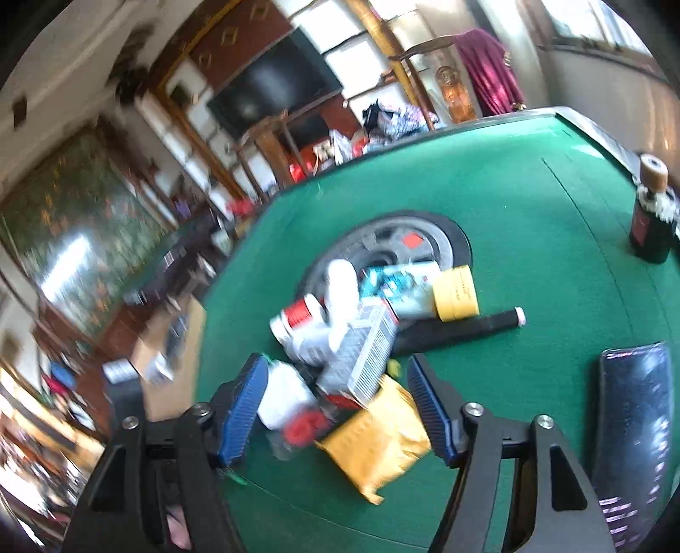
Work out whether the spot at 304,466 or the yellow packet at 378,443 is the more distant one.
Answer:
The spot at 304,466
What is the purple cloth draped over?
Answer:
A wooden chair
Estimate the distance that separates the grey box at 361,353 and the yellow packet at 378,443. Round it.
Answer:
Approx. 6 cm
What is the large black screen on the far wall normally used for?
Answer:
It is normally used for watching programmes and films.
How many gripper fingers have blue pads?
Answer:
Two gripper fingers have blue pads.
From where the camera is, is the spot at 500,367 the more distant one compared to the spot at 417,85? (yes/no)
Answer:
No
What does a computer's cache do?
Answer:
It keeps frequently used data close at hand so it can be accessed faster.
